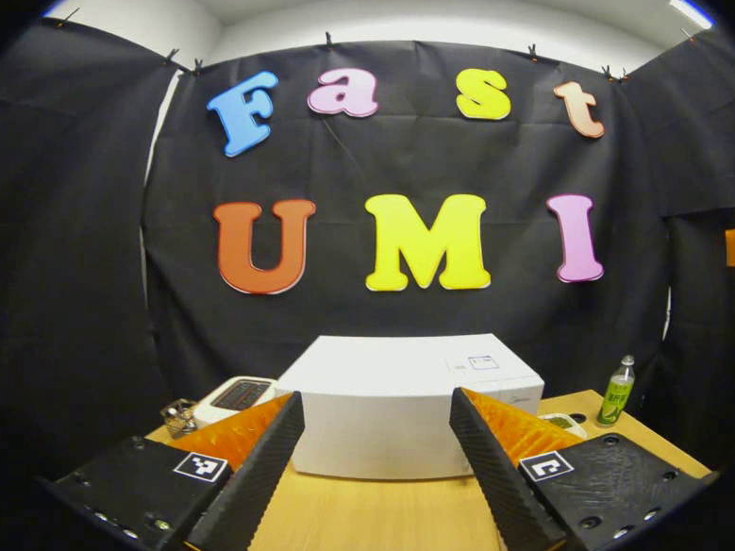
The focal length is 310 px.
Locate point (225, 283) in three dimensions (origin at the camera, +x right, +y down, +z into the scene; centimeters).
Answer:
(-39.8, 2.8, 77.7)

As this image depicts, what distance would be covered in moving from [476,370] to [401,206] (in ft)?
1.764

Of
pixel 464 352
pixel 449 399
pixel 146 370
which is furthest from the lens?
pixel 146 370

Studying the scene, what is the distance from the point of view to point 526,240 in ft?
2.456

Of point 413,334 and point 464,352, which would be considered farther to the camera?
point 413,334

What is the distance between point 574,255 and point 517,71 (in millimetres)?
751

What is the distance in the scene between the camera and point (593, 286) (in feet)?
2.338

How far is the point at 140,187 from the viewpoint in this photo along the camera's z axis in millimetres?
699

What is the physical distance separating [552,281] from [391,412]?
64.1 cm

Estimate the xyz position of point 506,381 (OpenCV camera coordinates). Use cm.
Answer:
(18.2, 16.2, 34.8)

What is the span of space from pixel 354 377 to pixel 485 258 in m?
0.551

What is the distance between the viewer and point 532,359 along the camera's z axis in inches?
29.97

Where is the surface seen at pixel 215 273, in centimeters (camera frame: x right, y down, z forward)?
(-42.8, -0.5, 77.5)

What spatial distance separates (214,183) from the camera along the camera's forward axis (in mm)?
773

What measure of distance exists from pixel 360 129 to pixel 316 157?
0.518ft

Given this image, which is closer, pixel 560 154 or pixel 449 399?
pixel 449 399

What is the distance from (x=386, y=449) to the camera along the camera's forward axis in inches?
14.35

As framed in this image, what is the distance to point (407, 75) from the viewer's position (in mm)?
757

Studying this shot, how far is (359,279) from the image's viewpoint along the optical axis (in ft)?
2.623

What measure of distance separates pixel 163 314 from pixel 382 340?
685mm

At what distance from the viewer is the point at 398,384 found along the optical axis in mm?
375

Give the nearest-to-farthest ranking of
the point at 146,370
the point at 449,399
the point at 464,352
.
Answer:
the point at 449,399 < the point at 464,352 < the point at 146,370

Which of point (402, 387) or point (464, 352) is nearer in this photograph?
point (402, 387)
